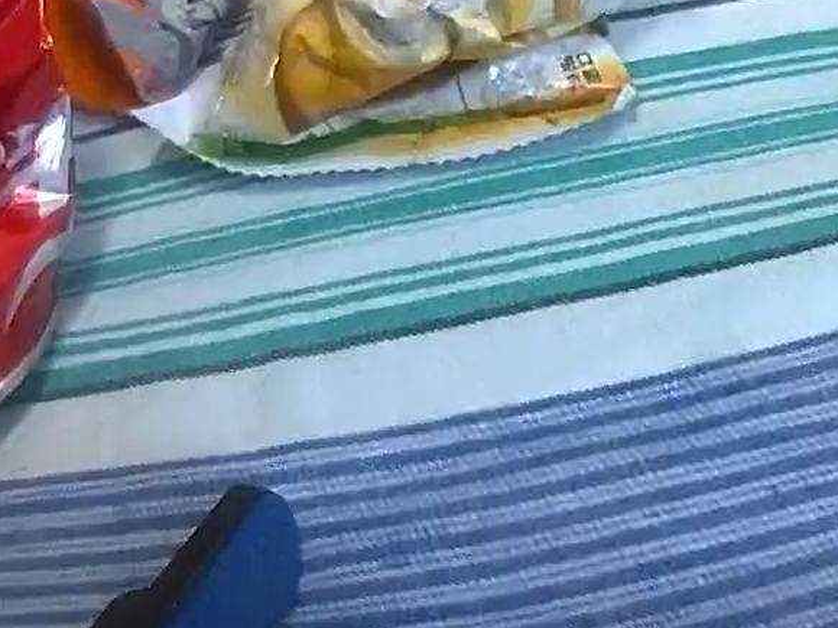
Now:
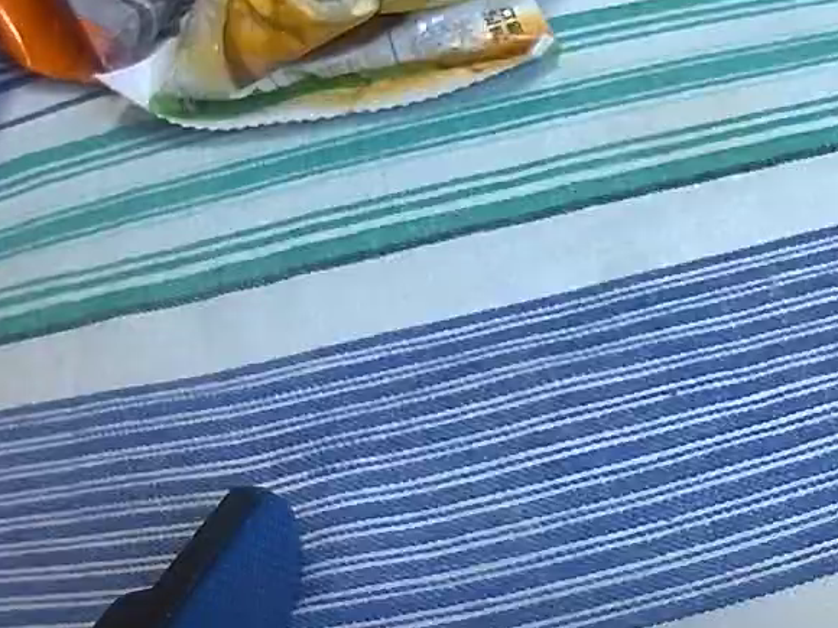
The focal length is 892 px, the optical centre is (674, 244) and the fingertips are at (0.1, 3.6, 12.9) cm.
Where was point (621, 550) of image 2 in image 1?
out of view
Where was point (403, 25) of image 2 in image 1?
[473, 71]
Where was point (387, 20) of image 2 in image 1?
[457, 67]
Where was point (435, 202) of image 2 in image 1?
[511, 268]
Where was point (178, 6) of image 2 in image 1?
[220, 31]
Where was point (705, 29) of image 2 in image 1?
[791, 81]
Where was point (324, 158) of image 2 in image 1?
[385, 211]
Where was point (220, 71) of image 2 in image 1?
[270, 112]
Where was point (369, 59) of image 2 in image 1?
[435, 106]
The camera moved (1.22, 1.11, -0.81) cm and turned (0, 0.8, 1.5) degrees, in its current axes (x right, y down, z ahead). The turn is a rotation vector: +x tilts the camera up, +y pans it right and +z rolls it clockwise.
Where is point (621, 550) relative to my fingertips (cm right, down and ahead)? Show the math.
Match in image 1: out of view, so can't triangulate
Estimated depth: about 10.8 cm
Right of the camera: about -0.7 cm
Down from the camera: about 3.9 cm
From the fingertips = (right, down, depth) - fingertips = (-0.7, 3.9, 10.8) - (0.1, 3.6, 12.9) = (-0.8, 0.3, -2.1) cm
Between the fingers? yes
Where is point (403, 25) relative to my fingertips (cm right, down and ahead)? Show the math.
Match in image 1: (473, 71)
Lens distortion: too large to triangulate
Estimated depth: about 14.7 cm
Right of the camera: about -4.7 cm
Down from the camera: about -3.8 cm
From the fingertips = (right, down, depth) - fingertips = (-4.7, -3.8, 14.7) - (0.1, 3.6, 12.9) = (-4.8, -7.4, 1.8) cm
Between the fingers? no
